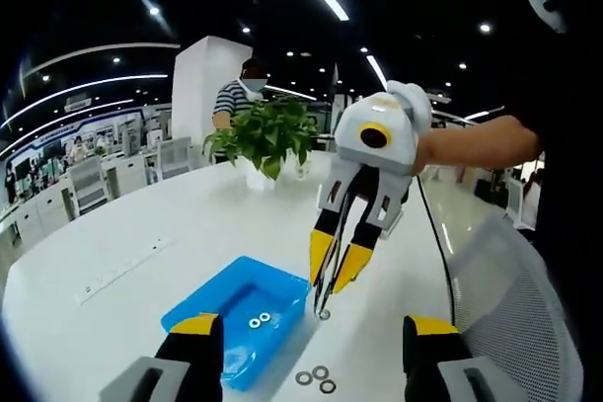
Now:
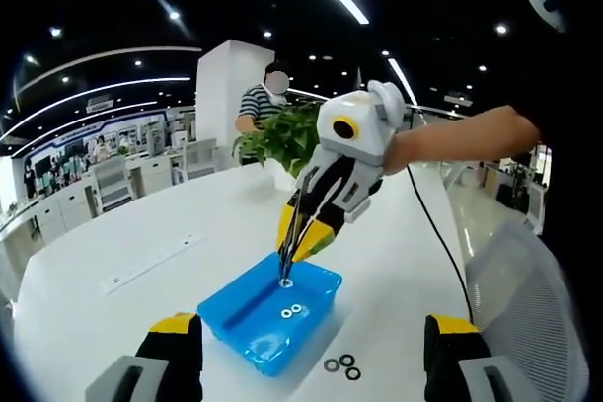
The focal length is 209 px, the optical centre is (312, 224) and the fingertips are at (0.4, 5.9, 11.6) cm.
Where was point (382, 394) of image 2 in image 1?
out of view
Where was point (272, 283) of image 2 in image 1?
[240, 290]
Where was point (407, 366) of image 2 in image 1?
[384, 376]
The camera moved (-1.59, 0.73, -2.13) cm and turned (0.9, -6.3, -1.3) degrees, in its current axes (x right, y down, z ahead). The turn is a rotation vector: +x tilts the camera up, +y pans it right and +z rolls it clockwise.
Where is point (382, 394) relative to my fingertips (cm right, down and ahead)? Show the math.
In image 1: out of view, so can't triangulate
Estimated depth: about 16.7 cm
Right of the camera: about 7.9 cm
Down from the camera: about 19.2 cm
Offset = (right, down, depth) - fingertips = (7.9, 19.2, 16.7) - (0.4, 5.9, 11.6) = (7.5, 13.3, 5.1) cm
Is that point where the fingertips would close? no
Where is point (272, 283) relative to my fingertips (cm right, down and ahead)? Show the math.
In image 1: (240, 290)
Lens distortion: small
Without the rotation = (240, 290) rotated by (-0.9, 6.3, 1.3) degrees = (263, 290)
Disparity in x = 263 - 272 = -9 px, too small to triangulate
Estimated depth: about 32.9 cm
Right of the camera: about -6.5 cm
Down from the camera: about 9.8 cm
Offset = (right, down, depth) - fingertips = (-6.5, 9.8, 32.9) - (0.4, 5.9, 11.6) = (-6.9, 3.9, 21.3) cm
Is that point where the fingertips would close? no
